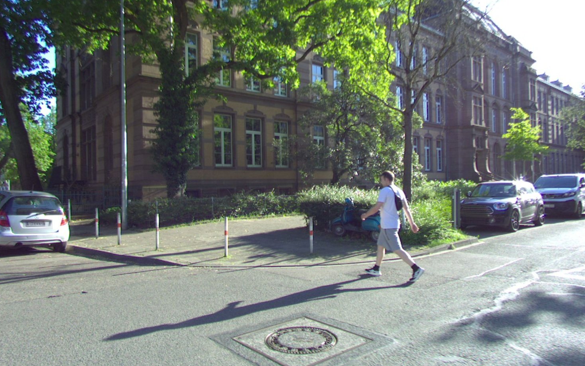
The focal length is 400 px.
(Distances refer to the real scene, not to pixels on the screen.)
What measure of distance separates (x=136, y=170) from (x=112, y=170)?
3176mm

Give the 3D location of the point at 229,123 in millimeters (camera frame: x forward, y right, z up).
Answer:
(23058, -3745, 3390)

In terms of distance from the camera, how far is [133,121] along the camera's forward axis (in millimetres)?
19767

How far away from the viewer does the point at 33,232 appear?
9503mm

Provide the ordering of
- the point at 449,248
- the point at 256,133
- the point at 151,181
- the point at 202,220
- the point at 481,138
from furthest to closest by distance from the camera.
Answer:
1. the point at 481,138
2. the point at 256,133
3. the point at 151,181
4. the point at 202,220
5. the point at 449,248

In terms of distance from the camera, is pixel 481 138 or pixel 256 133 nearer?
pixel 256 133

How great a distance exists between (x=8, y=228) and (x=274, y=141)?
15.8 meters

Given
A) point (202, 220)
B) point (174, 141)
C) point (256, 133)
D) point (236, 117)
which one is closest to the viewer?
point (202, 220)

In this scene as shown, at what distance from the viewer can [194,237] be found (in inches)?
427

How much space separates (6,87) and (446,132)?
119ft

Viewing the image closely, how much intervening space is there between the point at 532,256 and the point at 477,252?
96 centimetres

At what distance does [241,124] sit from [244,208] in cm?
889

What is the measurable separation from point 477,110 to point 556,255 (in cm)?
3694

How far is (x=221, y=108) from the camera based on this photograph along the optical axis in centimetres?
2237

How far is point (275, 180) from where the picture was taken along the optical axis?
2500 cm

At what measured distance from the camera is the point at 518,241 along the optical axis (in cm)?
970

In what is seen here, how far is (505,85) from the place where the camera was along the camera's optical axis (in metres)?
49.8

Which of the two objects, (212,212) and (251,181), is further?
(251,181)

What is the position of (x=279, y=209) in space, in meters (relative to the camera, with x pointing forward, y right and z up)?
(16.80, -0.58, -1.07)

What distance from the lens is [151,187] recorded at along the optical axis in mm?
19293

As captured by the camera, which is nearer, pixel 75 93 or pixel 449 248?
pixel 449 248

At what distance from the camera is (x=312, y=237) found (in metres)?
10.6

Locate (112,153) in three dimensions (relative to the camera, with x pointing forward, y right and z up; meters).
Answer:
(23.25, -10.80, 1.73)
